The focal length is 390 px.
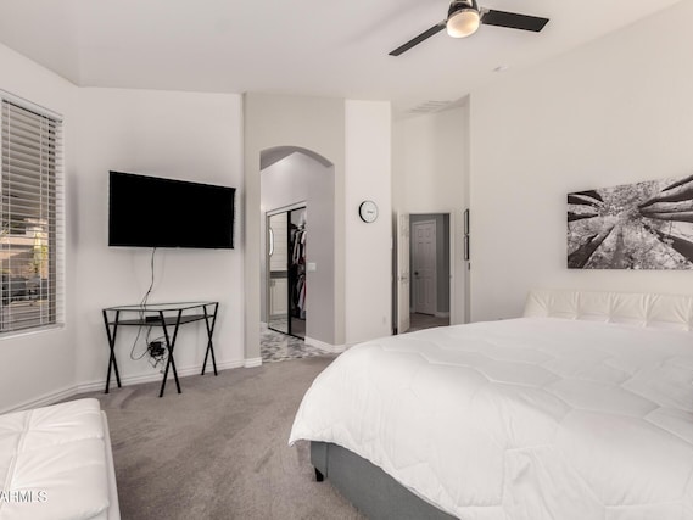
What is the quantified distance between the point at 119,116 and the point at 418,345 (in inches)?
137

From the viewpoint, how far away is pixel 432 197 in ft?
18.0

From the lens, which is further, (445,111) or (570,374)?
(445,111)

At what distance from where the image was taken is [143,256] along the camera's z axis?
3.63m

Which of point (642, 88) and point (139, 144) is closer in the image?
point (642, 88)

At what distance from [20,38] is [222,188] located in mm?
1712

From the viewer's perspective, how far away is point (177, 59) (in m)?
3.27

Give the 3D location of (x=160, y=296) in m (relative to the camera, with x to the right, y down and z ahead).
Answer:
(-1.77, 0.35, 3.70)

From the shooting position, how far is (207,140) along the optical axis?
393 centimetres

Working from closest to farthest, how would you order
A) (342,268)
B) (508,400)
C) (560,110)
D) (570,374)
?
(508,400) → (570,374) → (560,110) → (342,268)

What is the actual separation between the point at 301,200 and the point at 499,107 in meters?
2.71

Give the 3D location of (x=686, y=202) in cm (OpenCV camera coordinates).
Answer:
(246, -41, 277)

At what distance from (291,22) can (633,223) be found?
306cm

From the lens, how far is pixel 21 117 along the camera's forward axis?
3.04m

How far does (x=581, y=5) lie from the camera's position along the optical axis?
2.78 m

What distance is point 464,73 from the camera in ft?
12.6

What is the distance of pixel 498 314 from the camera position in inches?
160

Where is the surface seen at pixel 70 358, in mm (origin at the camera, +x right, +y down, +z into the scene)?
(-2373, 848, 3350)

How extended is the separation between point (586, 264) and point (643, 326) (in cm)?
74

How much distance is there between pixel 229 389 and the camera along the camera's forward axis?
334 centimetres

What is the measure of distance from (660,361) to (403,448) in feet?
3.93

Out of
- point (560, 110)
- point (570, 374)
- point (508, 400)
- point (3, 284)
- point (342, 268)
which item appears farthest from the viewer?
point (342, 268)

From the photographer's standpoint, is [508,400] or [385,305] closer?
[508,400]
